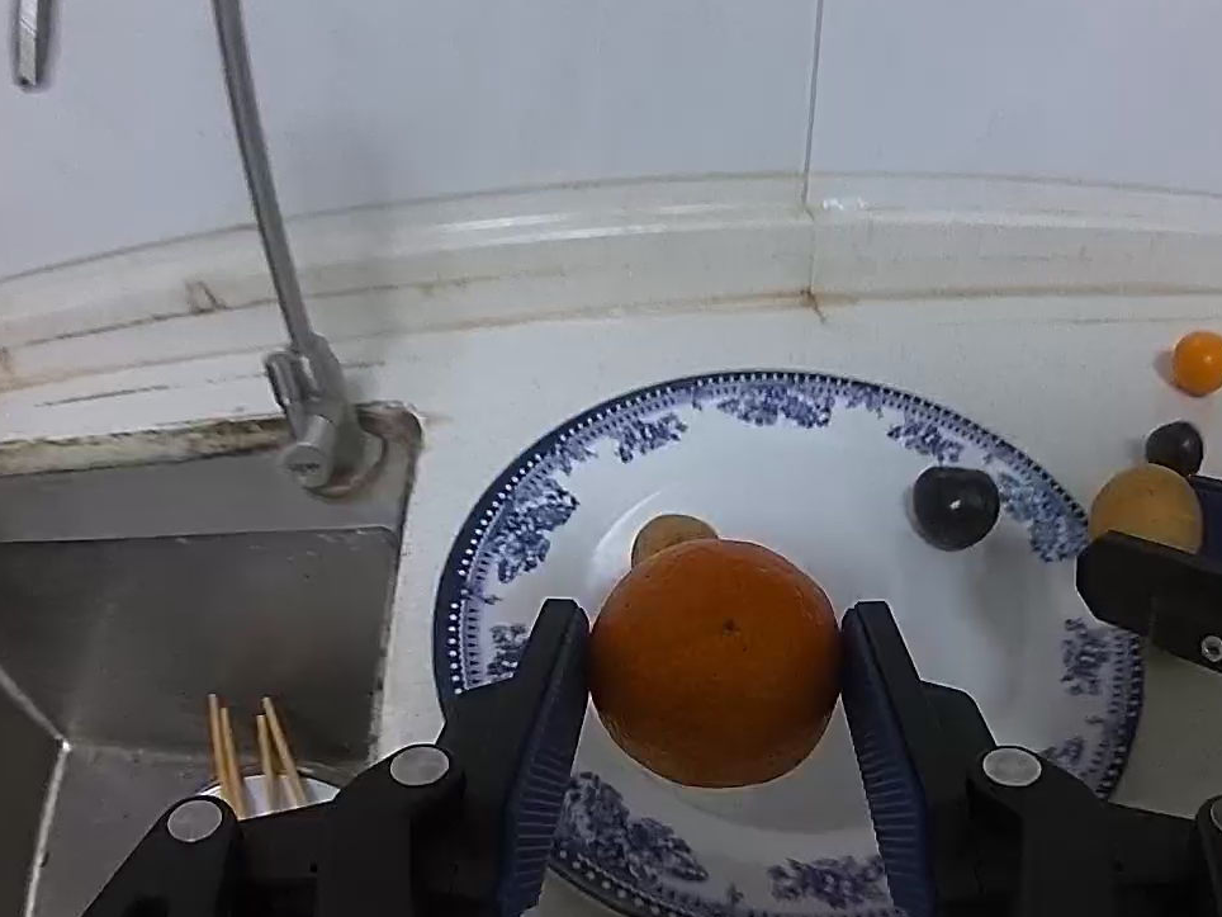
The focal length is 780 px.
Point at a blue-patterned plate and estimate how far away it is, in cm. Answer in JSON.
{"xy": [976, 435], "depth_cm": 28.9}
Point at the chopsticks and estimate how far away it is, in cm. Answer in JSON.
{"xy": [265, 755], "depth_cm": 20.1}
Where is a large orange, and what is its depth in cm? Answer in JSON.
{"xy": [715, 662], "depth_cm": 9.9}
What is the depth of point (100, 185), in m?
0.286
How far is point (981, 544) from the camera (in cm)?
25.5
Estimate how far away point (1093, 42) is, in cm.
32.7
